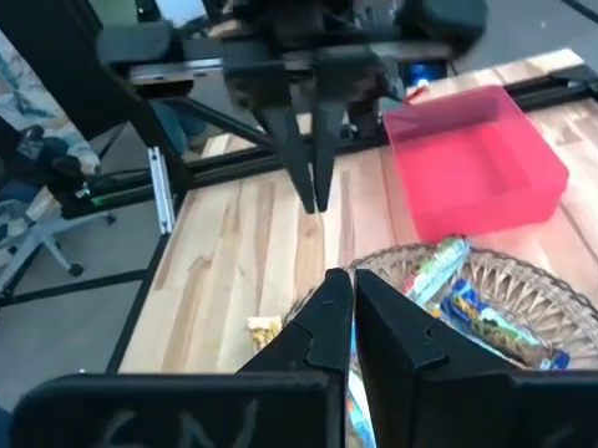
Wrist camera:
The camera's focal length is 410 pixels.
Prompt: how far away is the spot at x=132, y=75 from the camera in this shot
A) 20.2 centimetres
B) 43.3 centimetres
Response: A

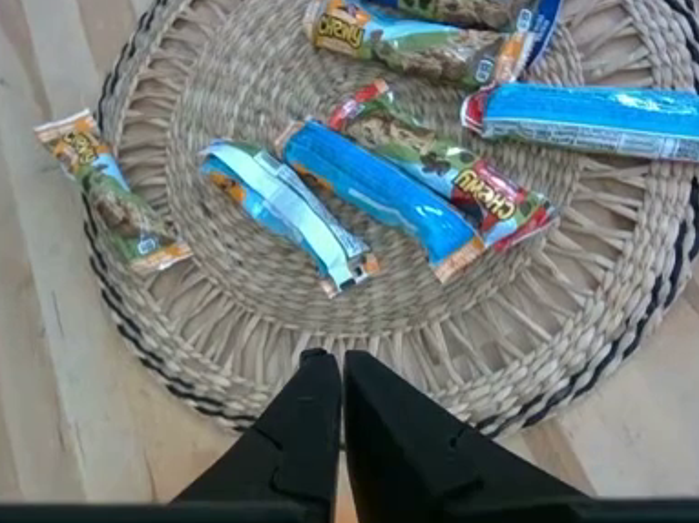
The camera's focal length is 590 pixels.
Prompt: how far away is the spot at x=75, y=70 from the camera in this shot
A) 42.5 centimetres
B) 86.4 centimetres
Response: A

